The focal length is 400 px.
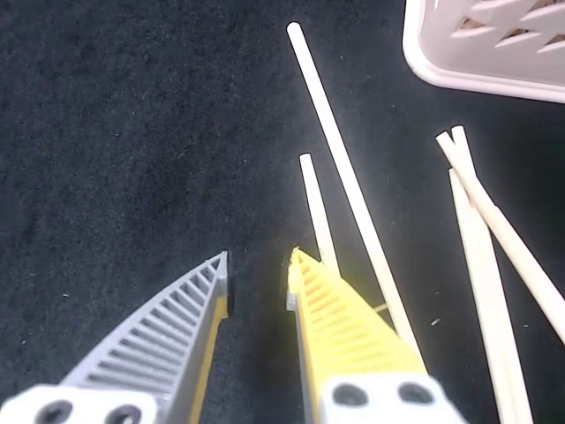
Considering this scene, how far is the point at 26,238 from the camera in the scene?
0.157m

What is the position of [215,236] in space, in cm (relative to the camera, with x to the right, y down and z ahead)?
(-2.2, 1.2, 15.7)

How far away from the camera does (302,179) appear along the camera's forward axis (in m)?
0.161

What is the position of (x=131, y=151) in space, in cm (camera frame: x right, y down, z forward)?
(-5.8, -2.2, 16.4)

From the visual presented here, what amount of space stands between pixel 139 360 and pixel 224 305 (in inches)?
1.56

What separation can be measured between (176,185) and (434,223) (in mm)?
104

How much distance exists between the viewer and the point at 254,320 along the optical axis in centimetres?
15.1

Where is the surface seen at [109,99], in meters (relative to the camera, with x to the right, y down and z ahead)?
(-0.068, -0.045, 0.168)

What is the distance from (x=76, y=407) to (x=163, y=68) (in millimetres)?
138

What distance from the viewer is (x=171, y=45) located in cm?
17.3

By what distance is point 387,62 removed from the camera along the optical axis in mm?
170

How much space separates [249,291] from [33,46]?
0.459 feet

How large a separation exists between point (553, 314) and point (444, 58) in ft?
0.348

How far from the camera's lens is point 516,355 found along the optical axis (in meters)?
0.149

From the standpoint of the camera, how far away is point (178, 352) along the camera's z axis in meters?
0.093

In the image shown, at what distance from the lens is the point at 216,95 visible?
168 mm

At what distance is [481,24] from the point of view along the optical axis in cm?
13.5

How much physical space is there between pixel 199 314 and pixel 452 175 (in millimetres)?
115
